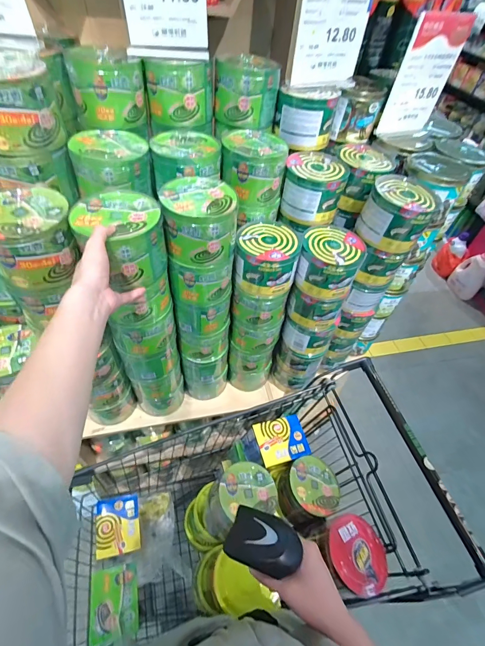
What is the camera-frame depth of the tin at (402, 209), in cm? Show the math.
Opposite edges: (411, 180), (378, 250)
Physical size across the line of sight ~ 16.9 cm
Size in the image = sqrt((411 - 378)**2 + (250 - 180)**2) = 77 px
Focal length ~ 320 px
Distance from the camera = focal length * physical size / size in the image = 320 * 16.9 / 77 = 70.2 cm
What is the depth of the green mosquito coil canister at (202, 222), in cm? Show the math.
Opposite edges: (198, 177), (198, 267)
Physical size across the line of sight ~ 16.4 cm
Size in the image = 267 - 177 = 90 px
Distance from the camera = focal length * physical size / size in the image = 320 * 16.4 / 90 = 58.3 cm
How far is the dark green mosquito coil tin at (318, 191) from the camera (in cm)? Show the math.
Opposite edges: (304, 152), (304, 231)
Physical size across the line of sight ~ 17.8 cm
Size in the image = 231 - 152 = 79 px
Distance from the camera = focal length * physical size / size in the image = 320 * 17.8 / 79 = 72.1 cm
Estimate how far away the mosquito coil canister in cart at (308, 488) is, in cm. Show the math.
Opposite edges: (309, 455), (309, 517)
Physical size across the line of sight ~ 15.9 cm
Size in the image = 517 - 455 = 62 px
Distance from the camera = focal length * physical size / size in the image = 320 * 15.9 / 62 = 82.1 cm
